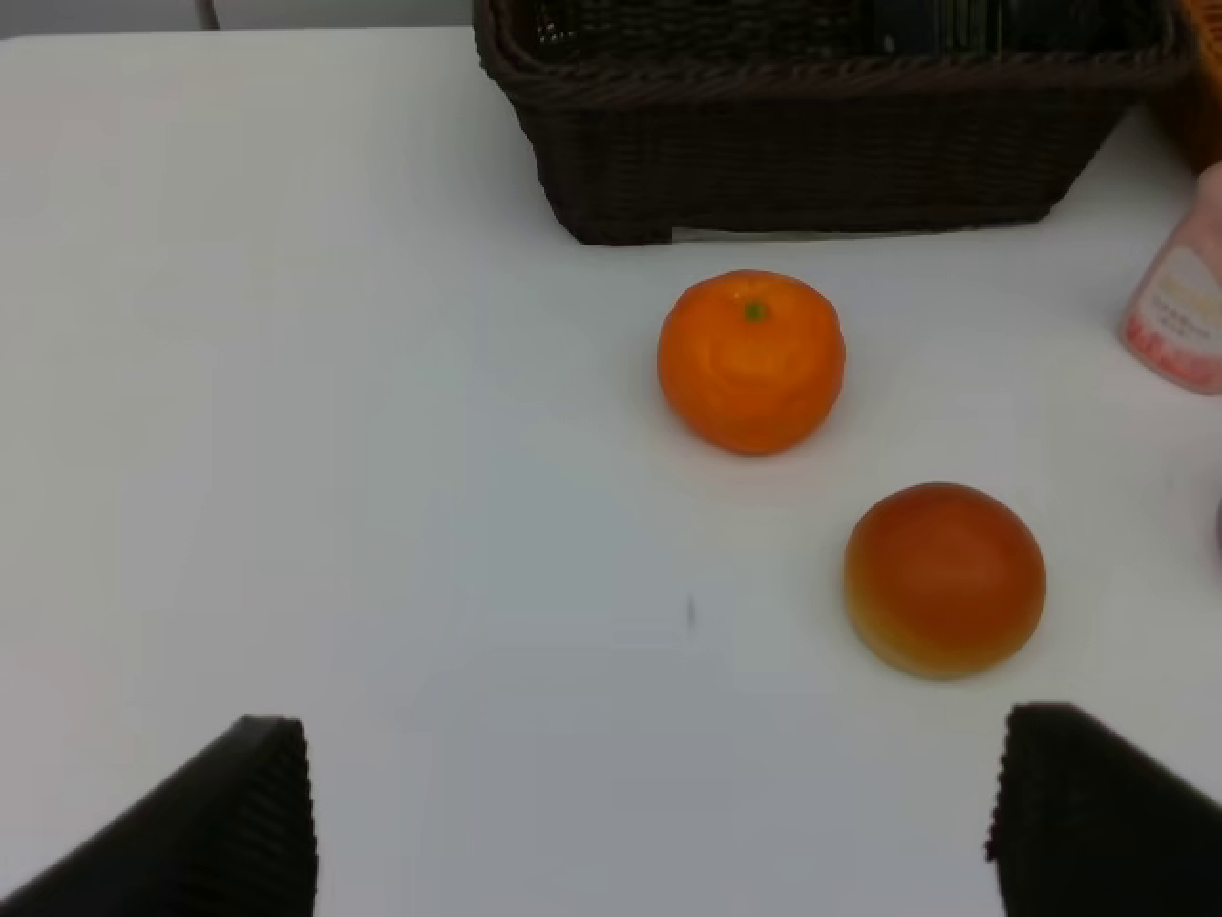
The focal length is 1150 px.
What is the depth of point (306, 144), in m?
0.537
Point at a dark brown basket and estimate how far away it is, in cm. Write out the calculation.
Pixel: (739, 115)
Edge pixels: (522, 122), (1116, 122)
Size in the image = 1116 - 522 = 594 px
Actual size ≈ 23.0 cm
Distance = focal length * actual size / size in the image = 1150 * 23.0 / 594 = 44.5 cm
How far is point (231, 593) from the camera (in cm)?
39.5
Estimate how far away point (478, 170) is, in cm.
52.9
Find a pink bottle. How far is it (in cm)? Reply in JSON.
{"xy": [1173, 319], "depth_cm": 44.0}
